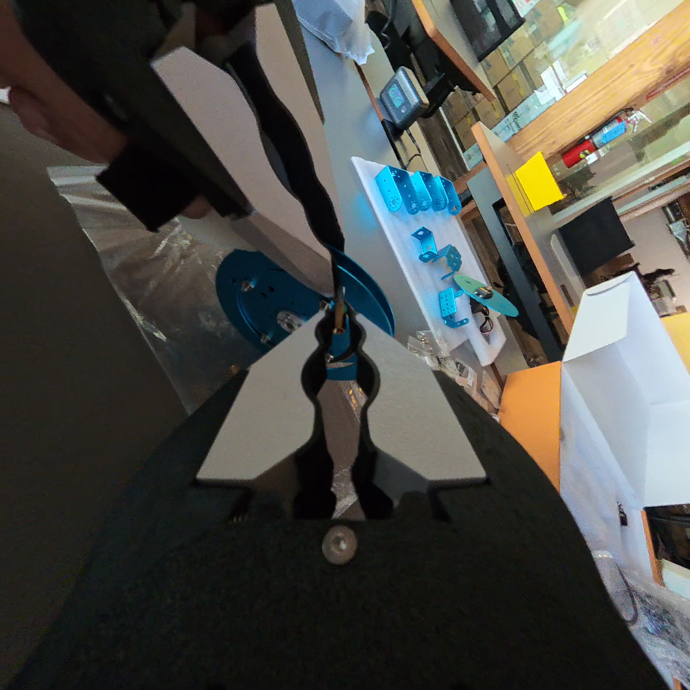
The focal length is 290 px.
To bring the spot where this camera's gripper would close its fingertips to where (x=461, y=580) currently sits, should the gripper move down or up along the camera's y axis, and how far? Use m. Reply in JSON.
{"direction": "down", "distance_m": 0.052}

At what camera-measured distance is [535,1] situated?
2.965 metres

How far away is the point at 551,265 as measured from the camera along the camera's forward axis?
3.648ft

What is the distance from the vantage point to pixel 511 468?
2.58 inches

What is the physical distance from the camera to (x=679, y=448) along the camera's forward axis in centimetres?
56.5

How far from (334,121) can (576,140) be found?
93.03 inches

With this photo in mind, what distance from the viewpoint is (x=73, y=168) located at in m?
0.188

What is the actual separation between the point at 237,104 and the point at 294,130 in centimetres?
3.0

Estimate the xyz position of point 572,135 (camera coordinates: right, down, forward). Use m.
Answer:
(1.484, -1.364, 1.887)

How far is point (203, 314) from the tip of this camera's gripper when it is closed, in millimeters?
120

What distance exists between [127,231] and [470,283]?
0.482 metres

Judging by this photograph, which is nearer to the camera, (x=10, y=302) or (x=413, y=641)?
(x=413, y=641)

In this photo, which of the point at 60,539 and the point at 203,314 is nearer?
the point at 60,539

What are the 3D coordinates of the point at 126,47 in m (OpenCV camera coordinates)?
(-0.052, -0.071, 0.069)

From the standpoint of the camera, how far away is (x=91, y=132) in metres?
0.097

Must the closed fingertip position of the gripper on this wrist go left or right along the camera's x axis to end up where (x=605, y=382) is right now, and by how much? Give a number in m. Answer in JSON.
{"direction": "right", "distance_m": 0.511}

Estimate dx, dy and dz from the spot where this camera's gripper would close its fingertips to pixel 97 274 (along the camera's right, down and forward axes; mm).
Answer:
(-152, -29, 27)

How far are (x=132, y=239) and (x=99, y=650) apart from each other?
22.6 cm

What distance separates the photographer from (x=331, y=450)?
0.803 ft

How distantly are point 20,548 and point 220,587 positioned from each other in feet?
0.523

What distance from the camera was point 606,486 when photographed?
492 millimetres

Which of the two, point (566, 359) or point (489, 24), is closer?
point (566, 359)

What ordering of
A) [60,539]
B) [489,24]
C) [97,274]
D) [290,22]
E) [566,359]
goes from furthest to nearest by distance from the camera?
[489,24] > [566,359] > [97,274] > [60,539] > [290,22]

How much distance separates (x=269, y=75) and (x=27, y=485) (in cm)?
20.5

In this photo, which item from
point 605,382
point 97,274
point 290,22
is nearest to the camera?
point 290,22

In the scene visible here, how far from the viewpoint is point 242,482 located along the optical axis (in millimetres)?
63

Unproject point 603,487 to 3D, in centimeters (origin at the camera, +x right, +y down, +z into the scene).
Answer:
(43.4, 23.9, 48.6)
